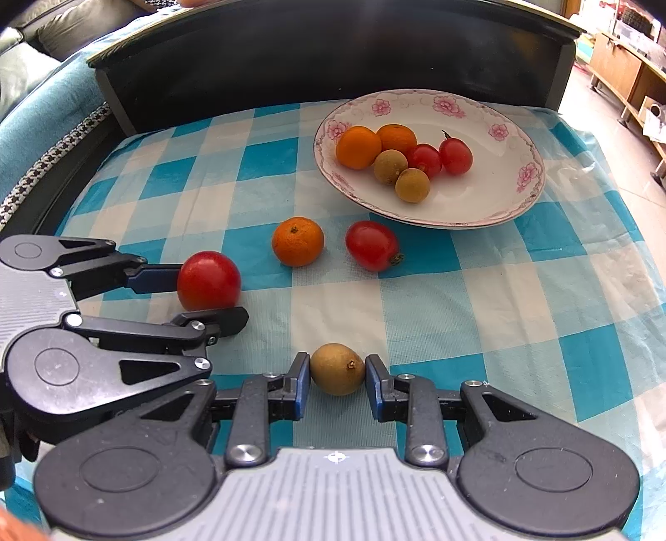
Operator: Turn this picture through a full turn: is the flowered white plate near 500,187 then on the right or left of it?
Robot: right
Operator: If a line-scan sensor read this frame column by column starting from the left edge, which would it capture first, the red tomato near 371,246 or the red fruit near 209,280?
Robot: the red fruit
